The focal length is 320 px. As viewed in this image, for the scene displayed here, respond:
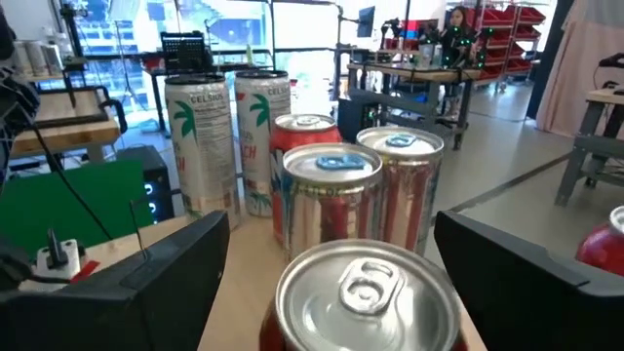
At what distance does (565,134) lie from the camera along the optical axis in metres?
3.710

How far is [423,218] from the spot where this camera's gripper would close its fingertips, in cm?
10.6

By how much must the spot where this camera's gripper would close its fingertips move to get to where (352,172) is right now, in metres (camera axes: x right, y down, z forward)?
(0.010, -0.019, 0.044)

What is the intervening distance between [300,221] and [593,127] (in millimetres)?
2680

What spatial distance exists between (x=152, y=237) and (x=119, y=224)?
1207 millimetres

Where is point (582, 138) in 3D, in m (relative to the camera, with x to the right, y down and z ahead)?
(1.840, -0.225, 2.114)

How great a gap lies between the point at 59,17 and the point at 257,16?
7.229ft

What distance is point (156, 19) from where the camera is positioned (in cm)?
350.9

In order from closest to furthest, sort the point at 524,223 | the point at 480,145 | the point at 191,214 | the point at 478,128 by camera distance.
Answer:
1. the point at 191,214
2. the point at 524,223
3. the point at 480,145
4. the point at 478,128

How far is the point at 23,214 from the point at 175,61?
275.1 cm

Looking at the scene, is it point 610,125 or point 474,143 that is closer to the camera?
point 610,125

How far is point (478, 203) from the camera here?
234.4cm

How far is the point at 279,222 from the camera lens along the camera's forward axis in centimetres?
30.1

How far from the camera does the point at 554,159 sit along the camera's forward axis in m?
3.082

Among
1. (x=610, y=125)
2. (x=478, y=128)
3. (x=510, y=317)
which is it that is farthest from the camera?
(x=478, y=128)

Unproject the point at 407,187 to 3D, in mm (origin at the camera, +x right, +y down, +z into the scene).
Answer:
(56, 9, 182)

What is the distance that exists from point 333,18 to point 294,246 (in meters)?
4.616

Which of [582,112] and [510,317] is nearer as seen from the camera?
[510,317]

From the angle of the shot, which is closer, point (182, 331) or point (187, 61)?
point (182, 331)

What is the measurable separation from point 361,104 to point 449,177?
1168 mm

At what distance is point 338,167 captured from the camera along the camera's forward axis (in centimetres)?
15.7

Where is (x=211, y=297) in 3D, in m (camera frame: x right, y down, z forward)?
(-0.028, 0.036, 0.090)

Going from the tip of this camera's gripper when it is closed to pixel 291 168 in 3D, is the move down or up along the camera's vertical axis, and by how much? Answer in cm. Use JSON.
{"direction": "up", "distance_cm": 2.1}

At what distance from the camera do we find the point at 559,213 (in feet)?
7.208

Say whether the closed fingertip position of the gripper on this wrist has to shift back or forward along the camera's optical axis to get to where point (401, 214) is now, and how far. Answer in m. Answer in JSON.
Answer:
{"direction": "forward", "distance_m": 0.080}

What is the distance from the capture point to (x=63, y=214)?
1.164 meters

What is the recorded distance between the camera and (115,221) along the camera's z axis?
1321 millimetres
